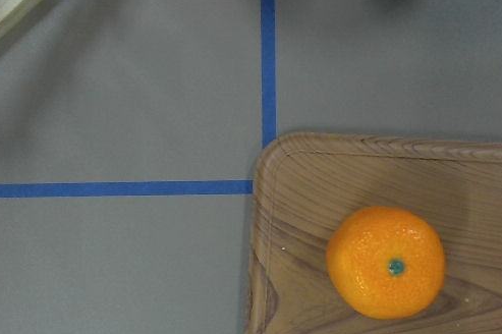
<question>Swinging the camera to the left, is the orange at x=386, y=261 lost from view earlier or later than the middle of the current shot?</question>
<answer>earlier</answer>
<question>Which half of the frame is the worse place to drop a tool that must not touch the orange at x=386, y=261, right or left?</question>
<answer>right</answer>
